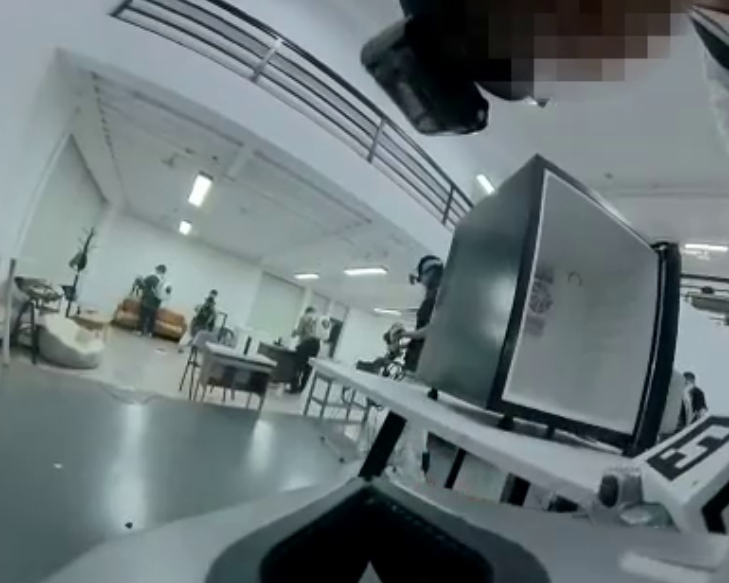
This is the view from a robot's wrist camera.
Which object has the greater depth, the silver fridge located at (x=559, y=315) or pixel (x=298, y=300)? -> pixel (x=298, y=300)
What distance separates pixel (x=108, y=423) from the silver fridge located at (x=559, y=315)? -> 2.28 meters
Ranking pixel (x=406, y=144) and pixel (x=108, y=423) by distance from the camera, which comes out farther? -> pixel (x=406, y=144)
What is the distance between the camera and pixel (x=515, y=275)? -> 0.43 meters
